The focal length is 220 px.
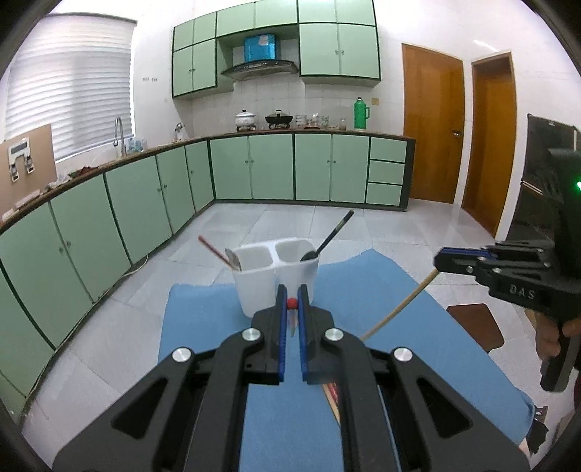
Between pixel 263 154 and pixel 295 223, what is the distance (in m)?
0.801

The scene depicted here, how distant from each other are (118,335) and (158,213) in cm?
99.9

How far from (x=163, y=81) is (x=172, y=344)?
2.812 m

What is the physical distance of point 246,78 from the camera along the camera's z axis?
2.158 metres

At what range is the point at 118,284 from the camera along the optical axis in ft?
3.890

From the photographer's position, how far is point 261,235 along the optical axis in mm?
1775

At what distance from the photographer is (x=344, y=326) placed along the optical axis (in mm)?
382

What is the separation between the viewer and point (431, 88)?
6.087ft

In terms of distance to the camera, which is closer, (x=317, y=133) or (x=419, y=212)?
(x=317, y=133)

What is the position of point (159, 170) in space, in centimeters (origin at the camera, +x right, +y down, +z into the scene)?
(-103.6, -53.2, 147.1)

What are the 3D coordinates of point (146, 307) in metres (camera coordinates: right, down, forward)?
(-0.838, 0.396, 1.039)

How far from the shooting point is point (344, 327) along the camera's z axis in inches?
14.98

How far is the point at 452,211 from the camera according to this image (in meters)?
2.227

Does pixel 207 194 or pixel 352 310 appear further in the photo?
pixel 207 194

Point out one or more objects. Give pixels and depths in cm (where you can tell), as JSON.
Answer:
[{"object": "plain wooden chopstick", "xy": [399, 309]}, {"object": "blue cloth", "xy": [203, 327], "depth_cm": 37.9}]

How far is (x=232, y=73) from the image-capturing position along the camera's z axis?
1.847 metres

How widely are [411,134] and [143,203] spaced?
285.3cm

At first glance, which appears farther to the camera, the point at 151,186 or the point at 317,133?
the point at 317,133
